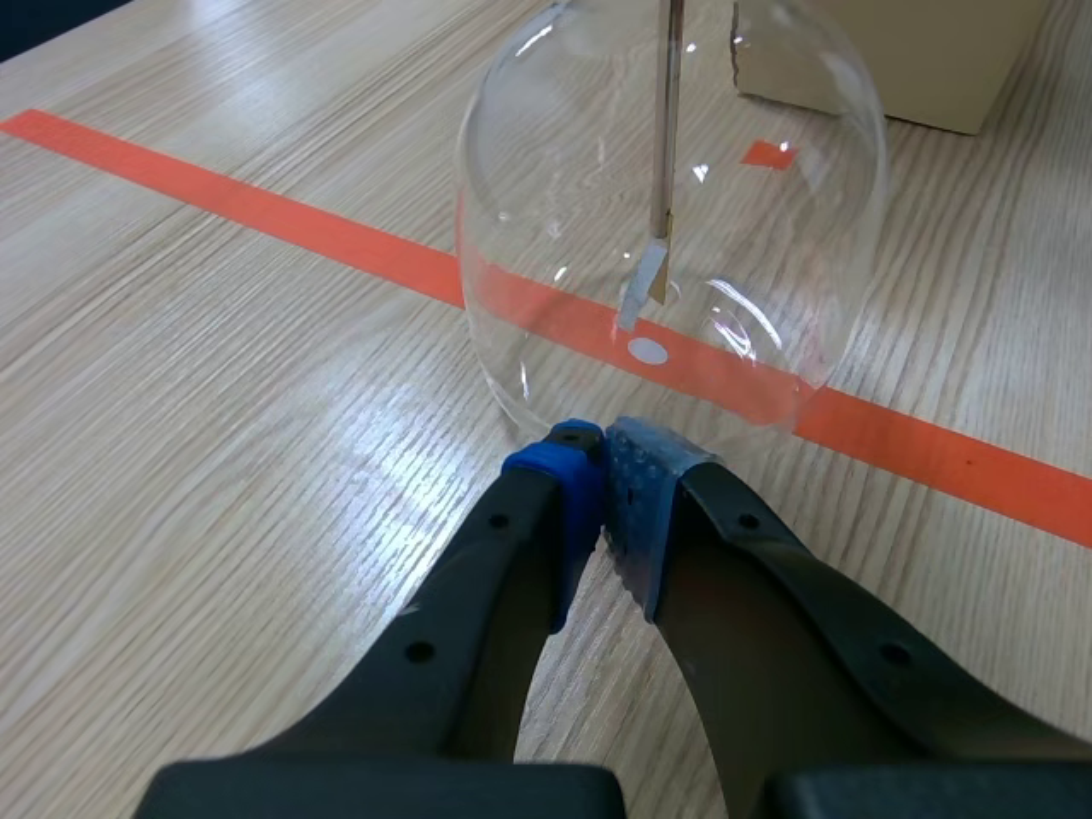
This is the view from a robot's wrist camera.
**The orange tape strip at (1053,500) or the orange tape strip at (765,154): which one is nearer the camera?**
orange tape strip at (1053,500)

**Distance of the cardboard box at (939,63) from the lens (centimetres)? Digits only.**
24.2

